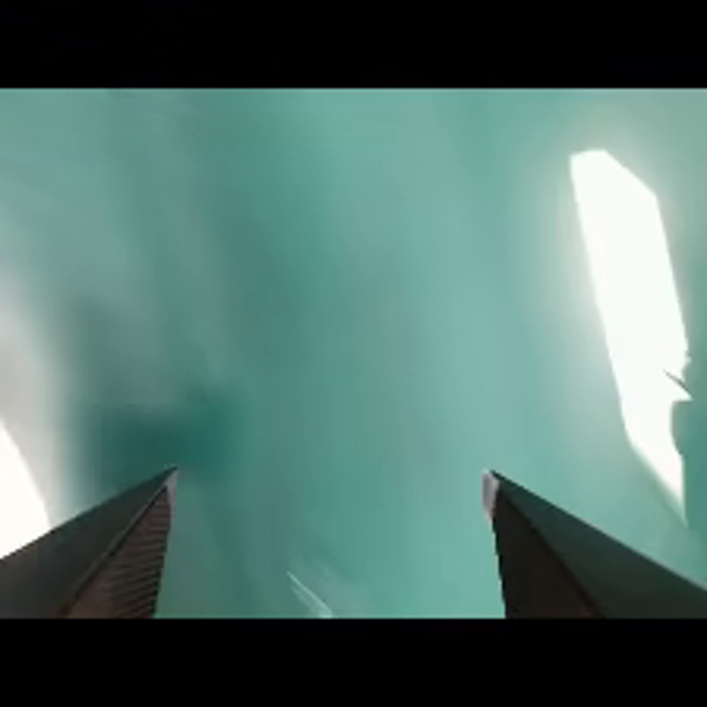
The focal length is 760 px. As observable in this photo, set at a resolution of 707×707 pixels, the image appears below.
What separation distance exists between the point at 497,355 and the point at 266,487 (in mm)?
113

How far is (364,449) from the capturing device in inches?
12.36

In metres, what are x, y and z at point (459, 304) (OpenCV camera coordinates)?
(0.055, -0.026, 0.320)

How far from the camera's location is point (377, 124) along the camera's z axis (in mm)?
305

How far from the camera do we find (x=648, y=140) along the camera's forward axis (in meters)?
0.340

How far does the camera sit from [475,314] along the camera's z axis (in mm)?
322

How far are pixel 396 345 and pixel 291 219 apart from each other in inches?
2.63

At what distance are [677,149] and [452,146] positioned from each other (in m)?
0.111

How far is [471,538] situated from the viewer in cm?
33.0

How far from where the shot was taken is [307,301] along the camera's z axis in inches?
11.90

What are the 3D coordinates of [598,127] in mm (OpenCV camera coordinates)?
(118, -104, 332)

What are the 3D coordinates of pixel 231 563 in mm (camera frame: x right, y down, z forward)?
(-39, 79, 302)

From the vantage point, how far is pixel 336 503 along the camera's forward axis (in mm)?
312

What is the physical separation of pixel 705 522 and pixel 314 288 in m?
0.221

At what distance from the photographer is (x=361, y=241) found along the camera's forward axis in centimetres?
30.6

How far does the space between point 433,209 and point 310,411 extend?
0.097m

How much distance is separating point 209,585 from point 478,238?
0.180 meters

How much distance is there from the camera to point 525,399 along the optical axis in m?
0.332
